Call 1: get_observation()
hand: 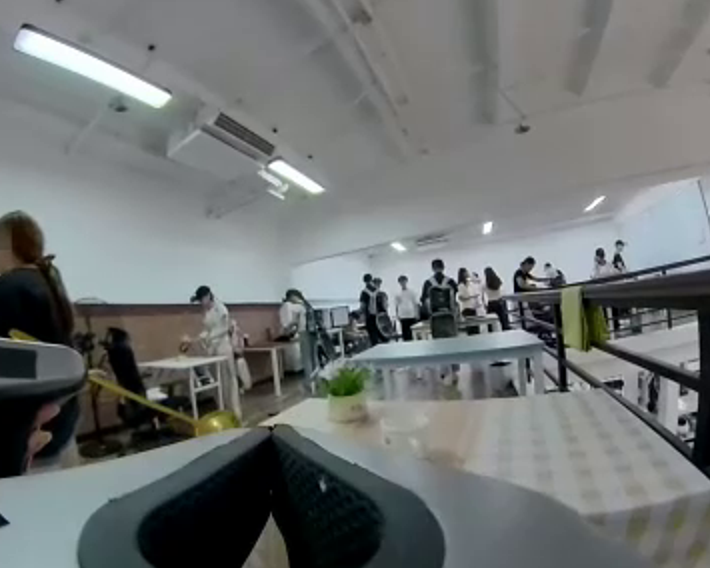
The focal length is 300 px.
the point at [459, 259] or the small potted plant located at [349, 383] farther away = point at [459, 259]
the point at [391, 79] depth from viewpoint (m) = 2.7
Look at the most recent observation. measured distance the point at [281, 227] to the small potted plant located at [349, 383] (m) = 4.5
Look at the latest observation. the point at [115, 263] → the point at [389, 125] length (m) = 3.3
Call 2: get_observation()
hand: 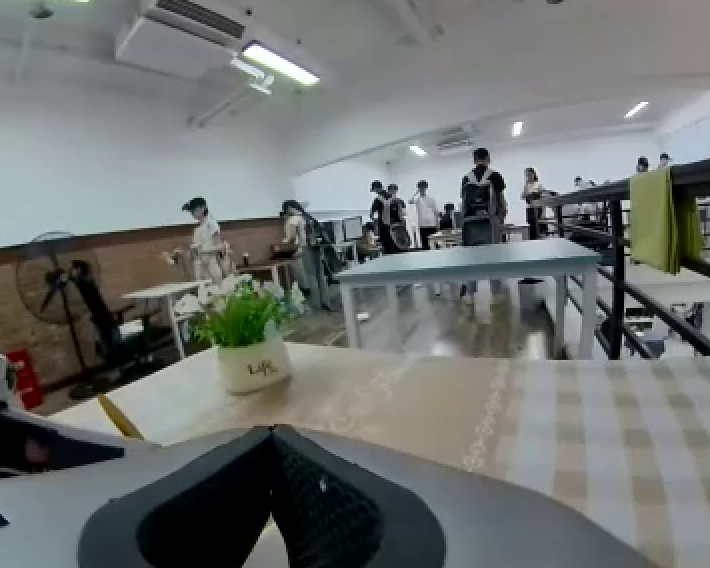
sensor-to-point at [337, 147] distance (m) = 3.9
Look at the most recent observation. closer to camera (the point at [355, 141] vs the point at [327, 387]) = point at [327, 387]
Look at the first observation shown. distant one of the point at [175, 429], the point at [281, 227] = point at [281, 227]
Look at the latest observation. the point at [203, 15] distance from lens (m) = 1.5
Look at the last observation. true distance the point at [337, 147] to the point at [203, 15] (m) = 2.6
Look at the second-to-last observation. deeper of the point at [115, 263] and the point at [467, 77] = point at [467, 77]
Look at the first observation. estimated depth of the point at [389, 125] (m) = 3.3
